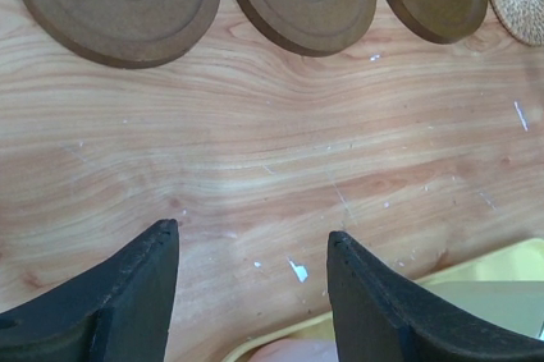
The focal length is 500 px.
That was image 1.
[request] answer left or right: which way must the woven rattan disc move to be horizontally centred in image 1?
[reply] left
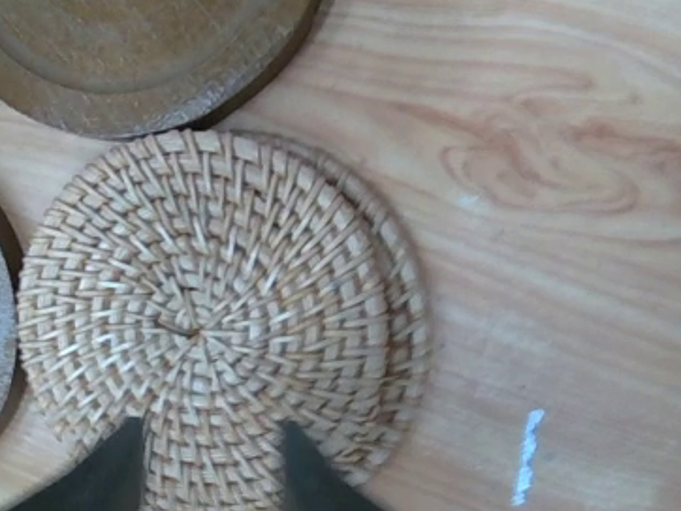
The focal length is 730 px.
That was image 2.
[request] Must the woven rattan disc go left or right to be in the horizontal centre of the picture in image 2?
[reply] right
